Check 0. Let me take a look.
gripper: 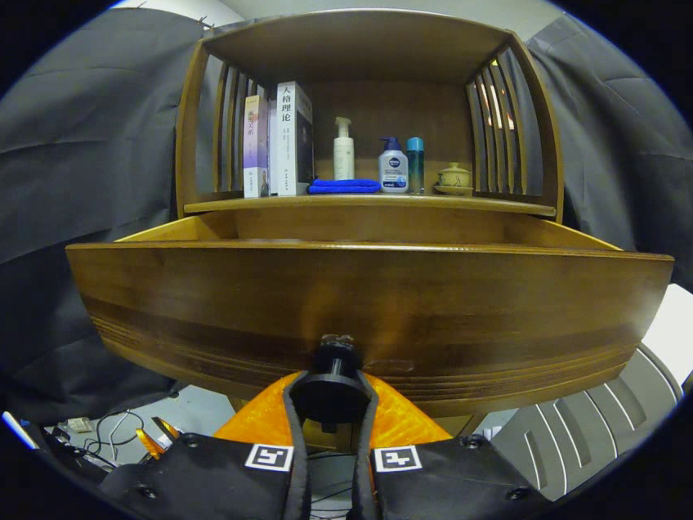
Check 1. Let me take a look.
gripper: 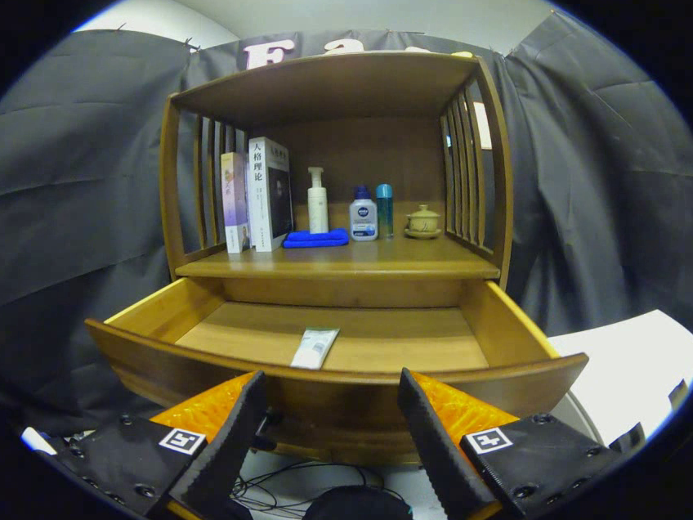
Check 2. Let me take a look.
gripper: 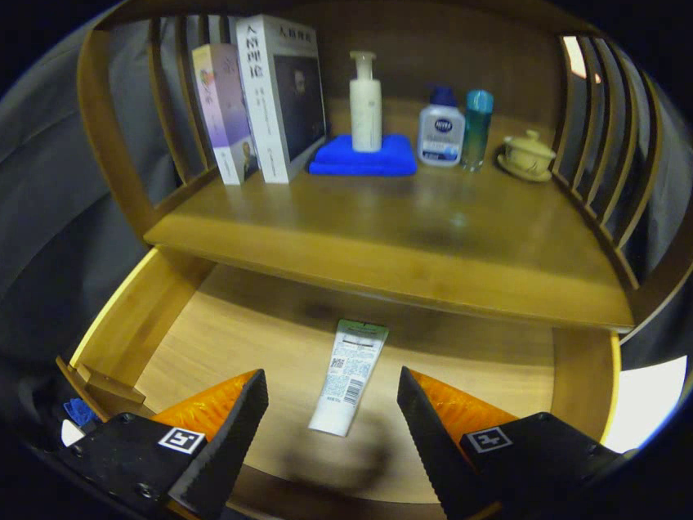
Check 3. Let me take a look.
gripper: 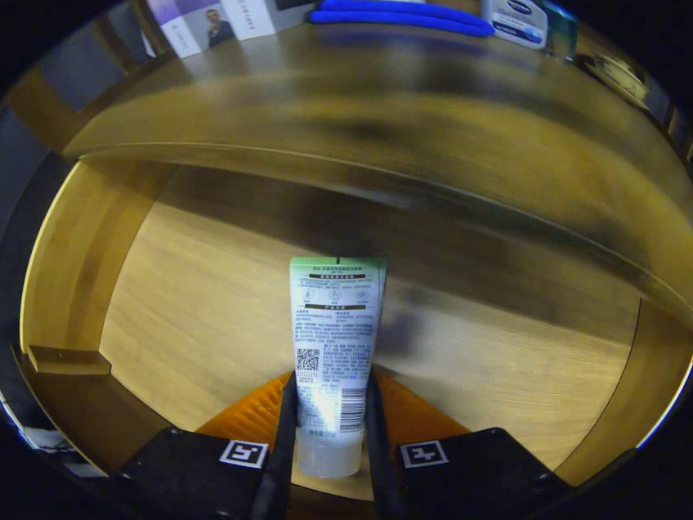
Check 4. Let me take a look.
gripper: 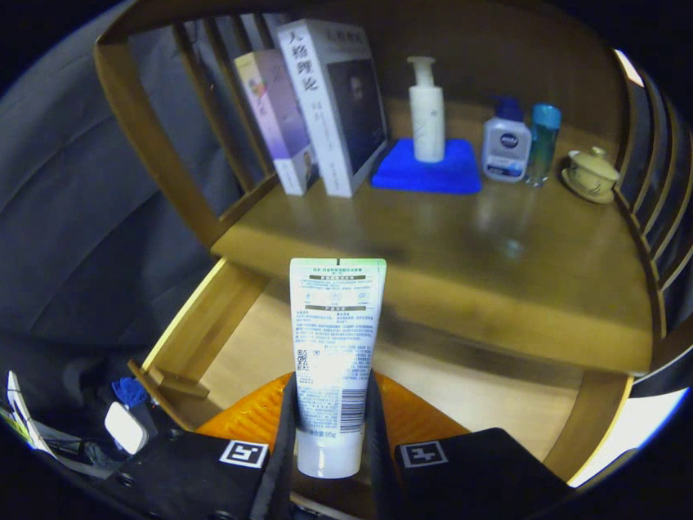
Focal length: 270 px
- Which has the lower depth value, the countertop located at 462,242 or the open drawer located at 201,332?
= countertop
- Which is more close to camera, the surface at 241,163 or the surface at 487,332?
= surface at 487,332
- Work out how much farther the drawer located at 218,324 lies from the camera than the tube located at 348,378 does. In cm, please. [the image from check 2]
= 6.4
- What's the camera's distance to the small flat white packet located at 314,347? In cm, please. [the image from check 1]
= 34.8
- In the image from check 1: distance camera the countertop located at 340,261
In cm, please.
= 41.2
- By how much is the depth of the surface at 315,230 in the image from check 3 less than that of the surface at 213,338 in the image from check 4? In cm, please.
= 15.1
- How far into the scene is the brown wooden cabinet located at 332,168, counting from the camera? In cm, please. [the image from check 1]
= 65.8
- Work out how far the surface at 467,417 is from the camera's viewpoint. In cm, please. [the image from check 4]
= 22.8
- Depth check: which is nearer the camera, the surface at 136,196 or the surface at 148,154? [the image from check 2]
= surface at 136,196
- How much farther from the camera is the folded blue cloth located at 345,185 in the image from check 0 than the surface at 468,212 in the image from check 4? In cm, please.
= 19.6
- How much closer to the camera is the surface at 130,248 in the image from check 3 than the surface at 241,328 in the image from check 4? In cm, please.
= 16.9
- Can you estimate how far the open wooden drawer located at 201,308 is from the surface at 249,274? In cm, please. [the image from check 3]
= 5.1
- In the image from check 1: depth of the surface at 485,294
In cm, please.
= 32.5
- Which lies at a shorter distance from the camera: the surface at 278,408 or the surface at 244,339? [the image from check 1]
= surface at 278,408
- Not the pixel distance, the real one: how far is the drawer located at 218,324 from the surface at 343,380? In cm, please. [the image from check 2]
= 17.6
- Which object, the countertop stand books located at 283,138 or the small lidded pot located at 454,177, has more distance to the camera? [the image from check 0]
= small lidded pot
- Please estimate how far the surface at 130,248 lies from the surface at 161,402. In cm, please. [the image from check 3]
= 17.3
